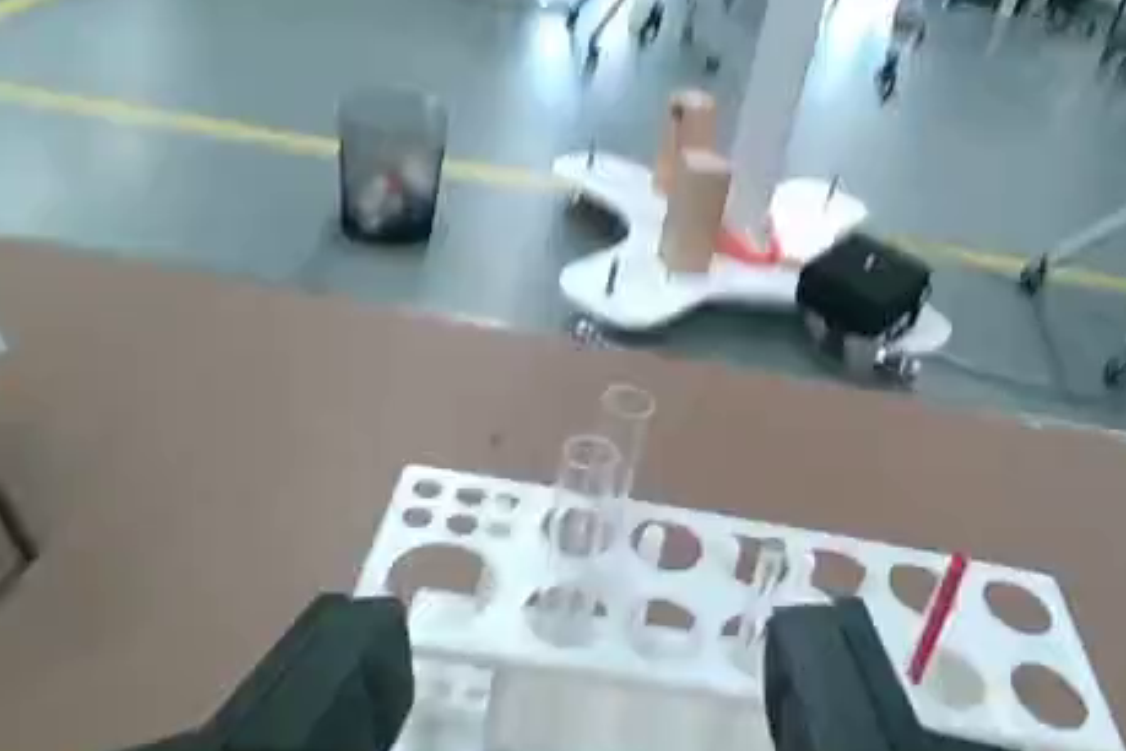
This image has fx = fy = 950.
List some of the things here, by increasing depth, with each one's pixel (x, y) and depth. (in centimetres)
- clear glass test tube: [582, 526]; 27.4 cm
- clear glass test tube: [769, 573]; 29.8 cm
- black bag: [862, 285]; 191.9 cm
- brown cardboard box: [697, 192]; 192.5 cm
- white wheeled base: [626, 288]; 193.9 cm
- black trash bin: [391, 141]; 205.8 cm
- brown cardboard box: [690, 123]; 221.5 cm

